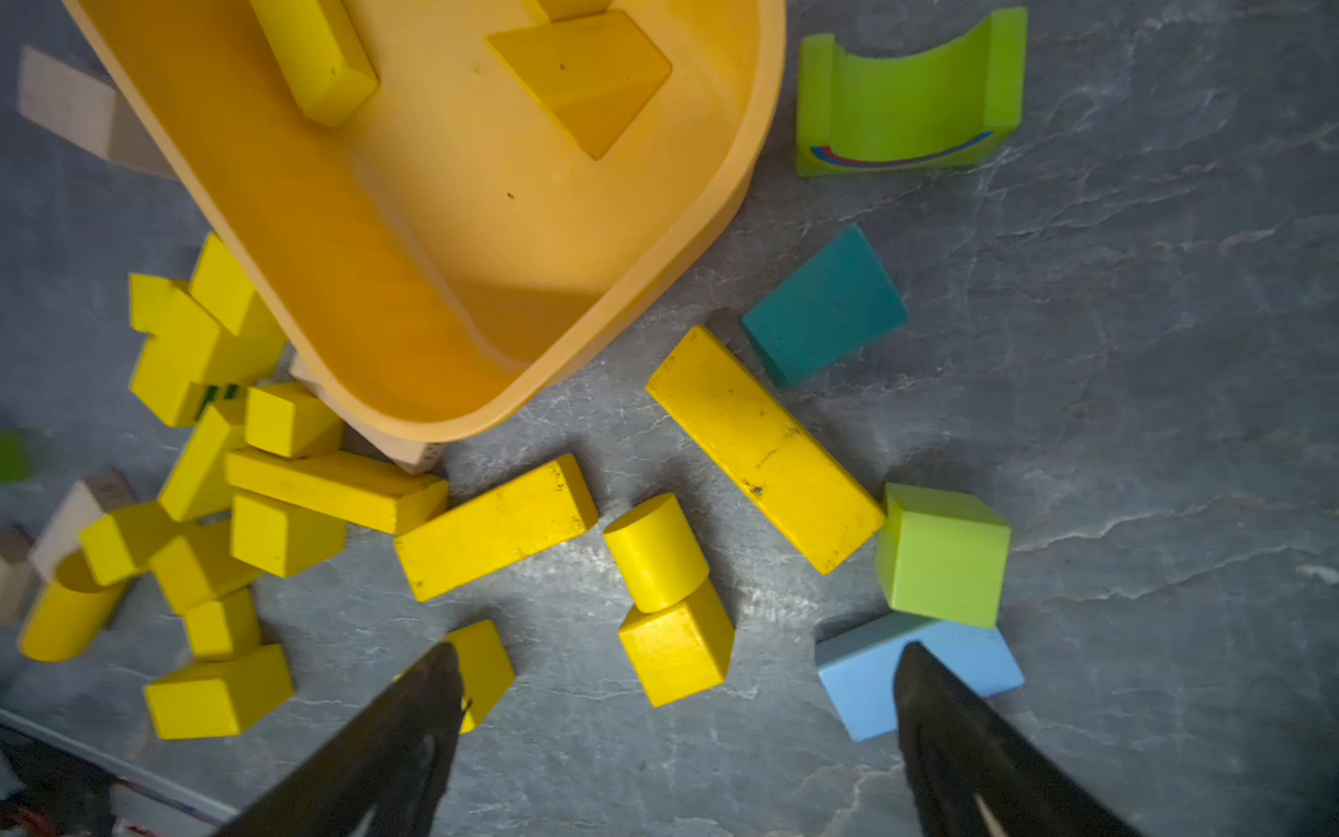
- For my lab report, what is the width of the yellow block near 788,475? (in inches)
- 1.2 inches wide.
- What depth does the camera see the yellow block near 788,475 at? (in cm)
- Somewhere near 16.3 centimeters.
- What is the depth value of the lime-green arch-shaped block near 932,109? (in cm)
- About 14.2 centimeters.
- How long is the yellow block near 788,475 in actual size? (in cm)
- Probably 8.9 centimeters.
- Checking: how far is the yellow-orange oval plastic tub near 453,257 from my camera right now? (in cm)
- About 19.7 centimeters.
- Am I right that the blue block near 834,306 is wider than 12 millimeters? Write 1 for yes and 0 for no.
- 1
